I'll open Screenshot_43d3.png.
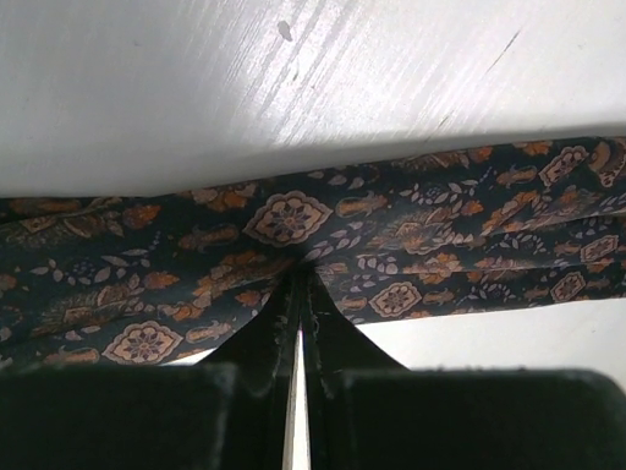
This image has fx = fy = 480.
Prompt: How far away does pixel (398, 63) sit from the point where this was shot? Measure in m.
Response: roughly 0.109 m

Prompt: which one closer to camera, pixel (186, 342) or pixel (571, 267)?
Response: pixel (186, 342)

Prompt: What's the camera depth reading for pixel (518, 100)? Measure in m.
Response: roughly 0.128 m

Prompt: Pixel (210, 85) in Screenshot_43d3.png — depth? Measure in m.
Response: roughly 0.098 m

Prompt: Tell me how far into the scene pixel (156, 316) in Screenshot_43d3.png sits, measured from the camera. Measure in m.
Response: roughly 0.136 m

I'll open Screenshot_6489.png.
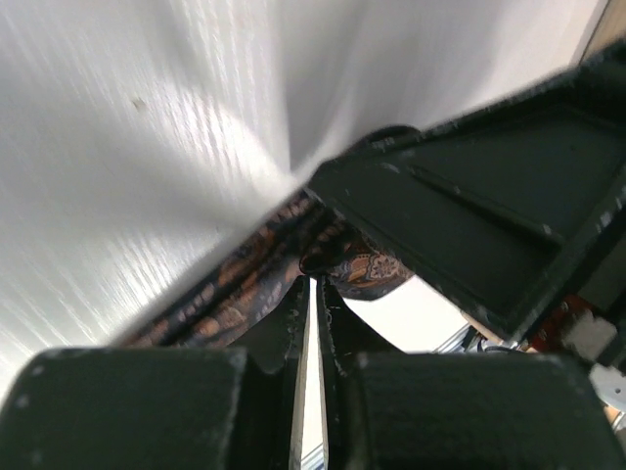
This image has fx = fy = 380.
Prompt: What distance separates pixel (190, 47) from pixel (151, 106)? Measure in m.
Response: roughly 0.017 m

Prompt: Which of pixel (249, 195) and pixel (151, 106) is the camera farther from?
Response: pixel (249, 195)

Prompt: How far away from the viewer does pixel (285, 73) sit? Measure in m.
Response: roughly 0.110 m

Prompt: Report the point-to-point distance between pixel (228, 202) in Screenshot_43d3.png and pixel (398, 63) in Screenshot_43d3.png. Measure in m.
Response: roughly 0.053 m

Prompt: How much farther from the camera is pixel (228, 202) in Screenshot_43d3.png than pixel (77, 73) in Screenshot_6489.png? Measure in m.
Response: 0.040 m

